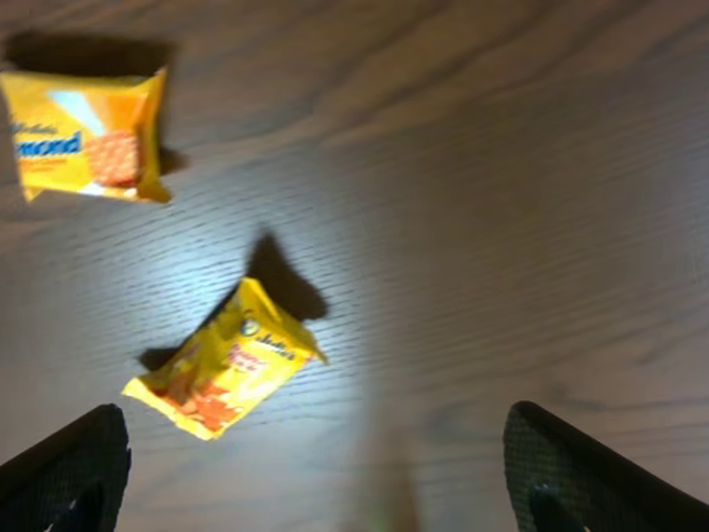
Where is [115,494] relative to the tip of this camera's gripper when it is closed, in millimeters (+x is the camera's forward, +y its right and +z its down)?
(-9, -35, 8)

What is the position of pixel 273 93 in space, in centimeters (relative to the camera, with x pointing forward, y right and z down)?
(21.2, -3.6, -7.7)

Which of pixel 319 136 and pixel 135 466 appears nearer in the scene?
pixel 319 136

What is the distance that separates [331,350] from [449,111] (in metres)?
0.147

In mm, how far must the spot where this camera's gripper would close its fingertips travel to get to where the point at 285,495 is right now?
289

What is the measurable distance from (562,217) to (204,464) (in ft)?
0.905

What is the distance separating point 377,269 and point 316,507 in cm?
20.6

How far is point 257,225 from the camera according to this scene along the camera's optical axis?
24.2 centimetres

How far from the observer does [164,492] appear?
0.339m

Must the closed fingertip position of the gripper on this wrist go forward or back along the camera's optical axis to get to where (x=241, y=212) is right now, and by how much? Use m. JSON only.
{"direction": "forward", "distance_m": 0.144}

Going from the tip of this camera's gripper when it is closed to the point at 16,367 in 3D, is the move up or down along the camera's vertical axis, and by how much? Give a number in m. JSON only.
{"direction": "down", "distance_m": 0.028}

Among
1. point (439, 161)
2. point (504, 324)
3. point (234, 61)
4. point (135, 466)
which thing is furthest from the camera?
point (135, 466)

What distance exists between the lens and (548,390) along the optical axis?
311 mm

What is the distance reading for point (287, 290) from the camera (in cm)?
26.2

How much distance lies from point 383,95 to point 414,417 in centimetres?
20.2

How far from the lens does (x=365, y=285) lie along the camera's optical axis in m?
0.264

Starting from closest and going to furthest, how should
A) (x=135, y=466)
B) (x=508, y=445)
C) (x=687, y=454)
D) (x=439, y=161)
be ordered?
1. (x=508, y=445)
2. (x=439, y=161)
3. (x=135, y=466)
4. (x=687, y=454)

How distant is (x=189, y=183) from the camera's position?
0.229m

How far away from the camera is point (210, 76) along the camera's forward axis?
0.206 metres

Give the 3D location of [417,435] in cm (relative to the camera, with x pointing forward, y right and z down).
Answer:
(32.4, 4.1, 11.2)

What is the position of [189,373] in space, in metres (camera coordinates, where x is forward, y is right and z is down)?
(0.259, -0.092, 0.060)

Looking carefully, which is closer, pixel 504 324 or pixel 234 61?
pixel 234 61

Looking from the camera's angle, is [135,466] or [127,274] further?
[135,466]

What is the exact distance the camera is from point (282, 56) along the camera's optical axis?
20.5cm

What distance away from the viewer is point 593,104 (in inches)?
8.90

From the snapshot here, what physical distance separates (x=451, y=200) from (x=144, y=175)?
0.479 ft

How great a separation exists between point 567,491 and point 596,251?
0.214 meters
